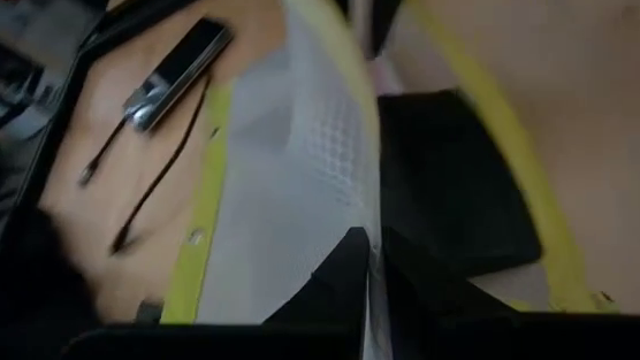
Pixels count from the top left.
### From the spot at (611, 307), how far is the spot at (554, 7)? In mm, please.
Around 182 millimeters

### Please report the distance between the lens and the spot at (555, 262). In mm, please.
Around 173 millimeters

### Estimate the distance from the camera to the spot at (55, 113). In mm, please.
Around 541 millimeters

